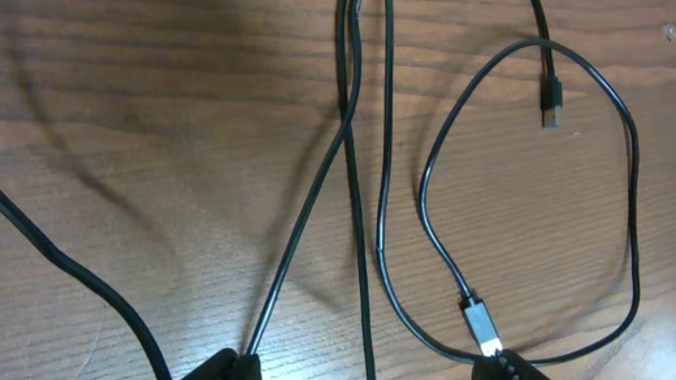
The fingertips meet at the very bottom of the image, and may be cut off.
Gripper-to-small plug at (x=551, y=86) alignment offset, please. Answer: 13 cm to the right; 3 cm up
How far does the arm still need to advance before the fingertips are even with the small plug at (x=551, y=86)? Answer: Approx. 24 cm
